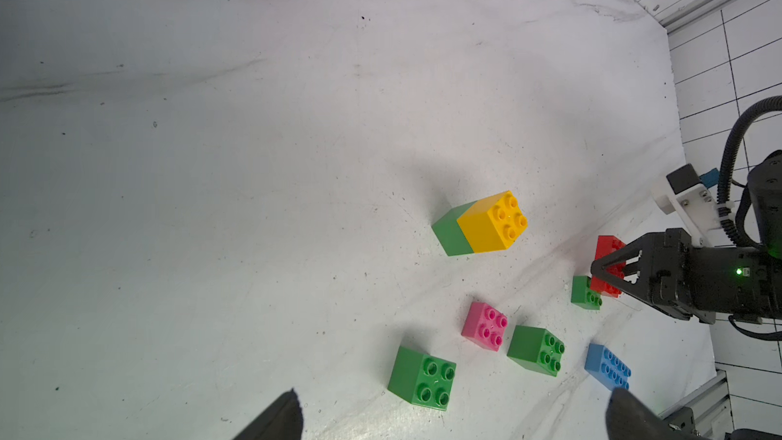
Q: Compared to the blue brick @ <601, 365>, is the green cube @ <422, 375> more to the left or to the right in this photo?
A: Left
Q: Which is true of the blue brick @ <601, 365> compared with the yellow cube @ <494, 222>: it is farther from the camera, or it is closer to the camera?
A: Farther
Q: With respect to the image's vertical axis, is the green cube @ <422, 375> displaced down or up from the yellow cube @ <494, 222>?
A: Down
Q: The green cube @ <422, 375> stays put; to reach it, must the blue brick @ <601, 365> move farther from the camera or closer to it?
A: Closer
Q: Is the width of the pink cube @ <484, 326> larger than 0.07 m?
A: No
